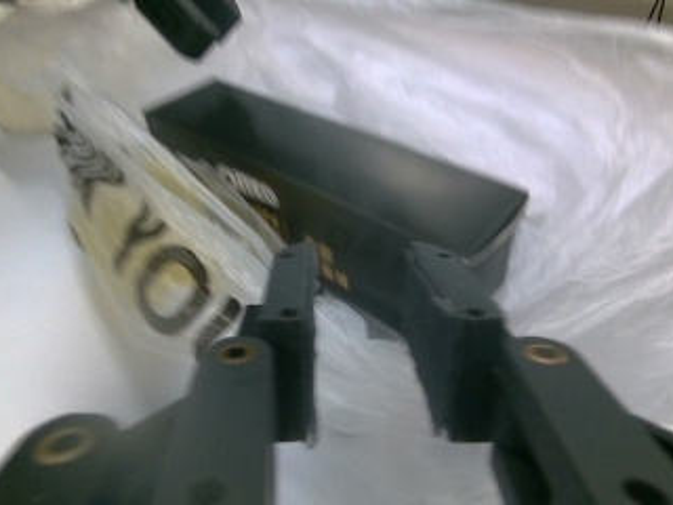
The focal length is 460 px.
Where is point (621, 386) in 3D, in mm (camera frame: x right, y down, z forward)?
(99, 46, 161)

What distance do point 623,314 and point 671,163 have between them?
116mm

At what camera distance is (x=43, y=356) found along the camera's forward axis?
0.187 m

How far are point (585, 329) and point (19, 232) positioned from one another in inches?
11.14

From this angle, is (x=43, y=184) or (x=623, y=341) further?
(x=43, y=184)

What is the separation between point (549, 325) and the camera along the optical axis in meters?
0.178

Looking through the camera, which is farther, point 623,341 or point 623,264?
point 623,264

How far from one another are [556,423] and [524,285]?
0.148 m

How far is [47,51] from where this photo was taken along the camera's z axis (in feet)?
0.974

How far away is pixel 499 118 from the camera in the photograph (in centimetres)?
29.2

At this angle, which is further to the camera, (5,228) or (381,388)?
(5,228)

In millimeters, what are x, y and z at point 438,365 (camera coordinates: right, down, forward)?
(18, 20, 80)

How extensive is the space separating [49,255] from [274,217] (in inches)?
5.13

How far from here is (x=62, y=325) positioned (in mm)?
199

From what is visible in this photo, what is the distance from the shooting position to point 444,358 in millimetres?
78

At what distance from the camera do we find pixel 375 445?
15.3 cm

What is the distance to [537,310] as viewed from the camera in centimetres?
18.3
